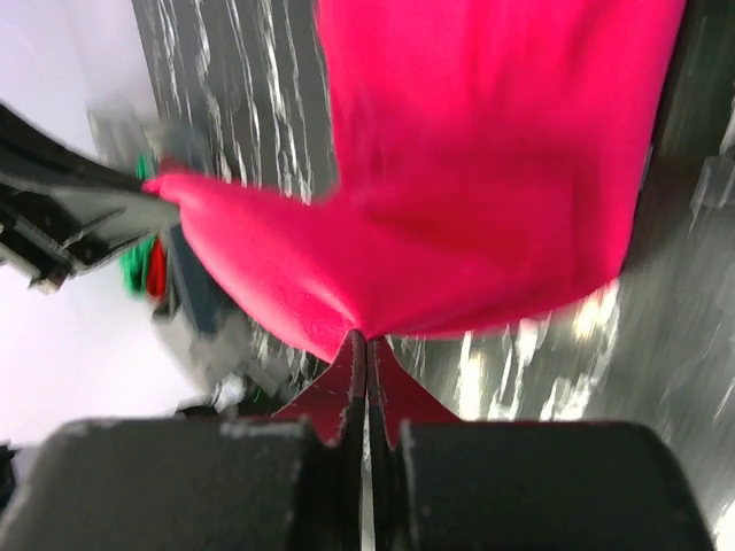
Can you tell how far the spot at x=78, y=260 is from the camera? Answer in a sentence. In camera coordinates, the spot at x=78, y=260 has a depth of 28.0 cm.
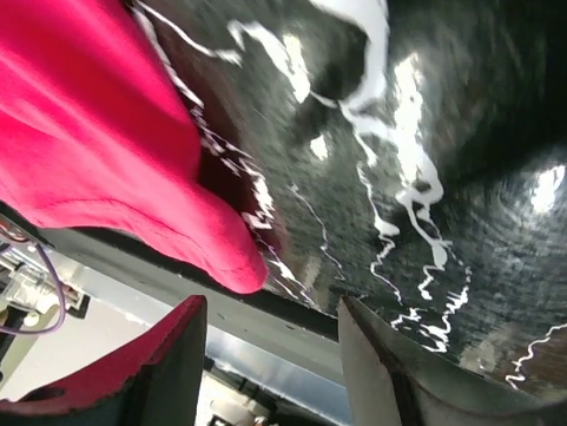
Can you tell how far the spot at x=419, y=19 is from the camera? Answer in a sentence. In camera coordinates, the spot at x=419, y=19 has a depth of 6.9 cm.
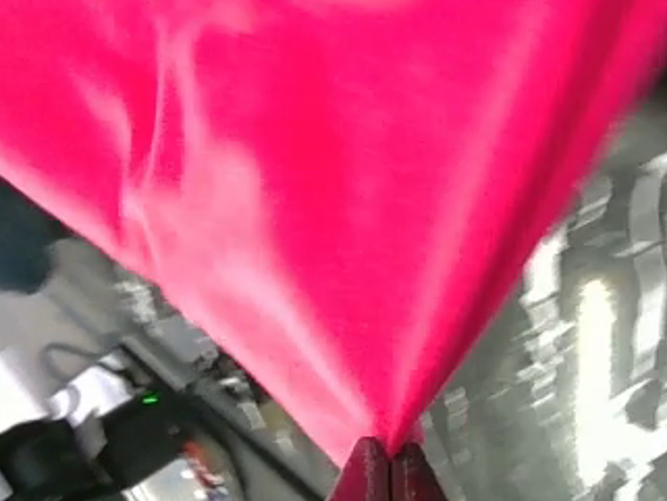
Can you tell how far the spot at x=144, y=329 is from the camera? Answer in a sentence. In camera coordinates, the spot at x=144, y=329 has a depth of 63.7 cm.
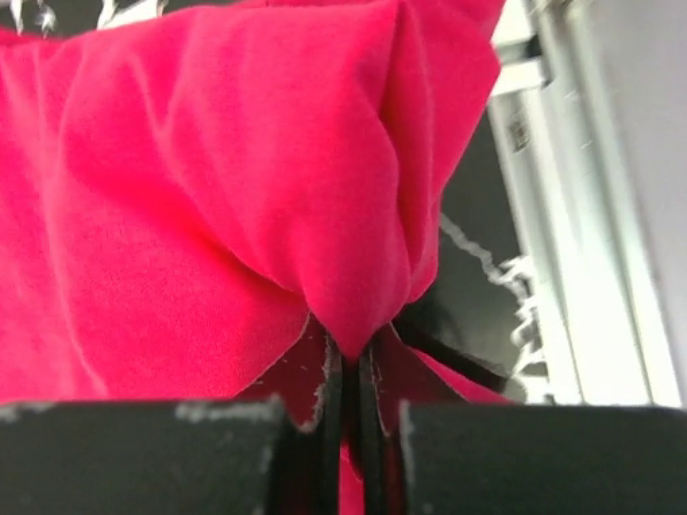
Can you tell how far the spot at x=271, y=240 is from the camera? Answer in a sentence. In camera coordinates, the spot at x=271, y=240 has a depth of 11.9 cm.
